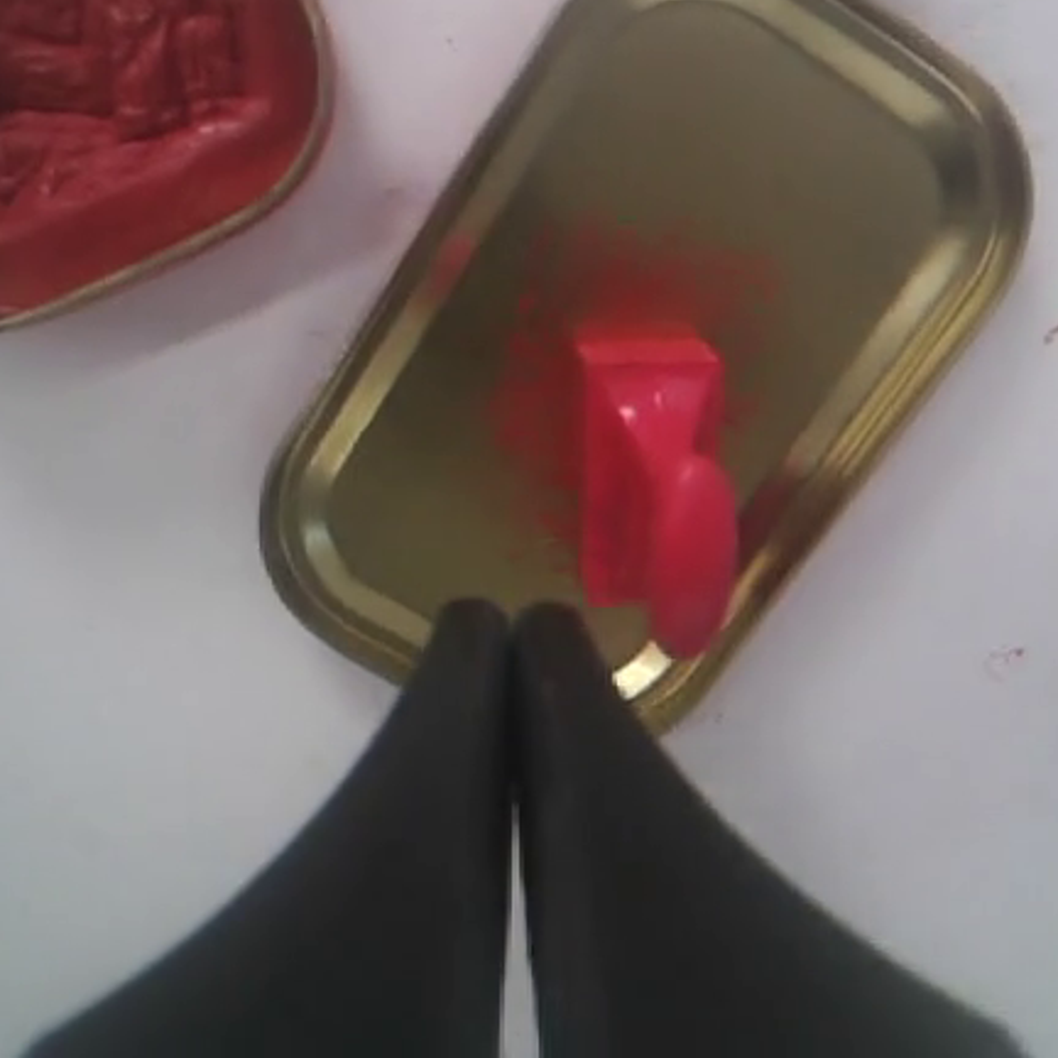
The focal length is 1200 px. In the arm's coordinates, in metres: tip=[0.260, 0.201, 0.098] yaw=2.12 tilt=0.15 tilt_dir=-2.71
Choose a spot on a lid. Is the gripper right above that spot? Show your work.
Lid: pixel (770, 150)
Spot straight below the gripper: (488, 505)
Error right in the picture ≈ 0.044 m
Error up in the picture ≈ 0.061 m
Picture right, in the arm's axes = (cos(yaw), sin(yaw)) = (cos(2.12), sin(2.12)) = (-0.522, 0.853)
Picture up, in the arm's axes = (-sin(yaw), cos(yaw)) = (-0.853, -0.522)
Move = error right * picture right + error up * picture up = 0.044 * (-0.522, 0.853) + 0.061 * (-0.853, -0.522) = (-0.075, 0.006) m
Target = tip + move = (0.260, 0.201) + (-0.075, 0.006) = (0.185, 0.207) m
Length of the move = sqrt((-0.075)^2 + 0.006^2) = 0.075 m
Lined up (within 0.02 m)? 0.075 >= 0.02, so no
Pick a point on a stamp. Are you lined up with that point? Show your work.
Stamp: pixel (650, 456)
Spot straight below the gripper: (488, 505)
Error right in the picture ≈ 0.020 m
Error up in the picture ≈ 0.019 m
Picture right, in the arm's axes = (cos(yaw), sin(yaw)) = (cos(2.12), sin(2.12)) = (-0.522, 0.853)
Picture up, in the arm's axes = (-sin(yaw), cos(yaw)) = (-0.853, -0.522)
Move = error right * picture right + error up * picture up = 0.020 * (-0.522, 0.853) + 0.019 * (-0.853, -0.522) = (-0.027, 0.007) m
Target = tip + move = (0.260, 0.201) + (-0.027, 0.007) = (0.233, 0.208) m
Length of the move = sqrt((-0.027)^2 + 0.007^2) = 0.028 m
Lined up (within 0.02 m)? 0.028 >= 0.02, so no
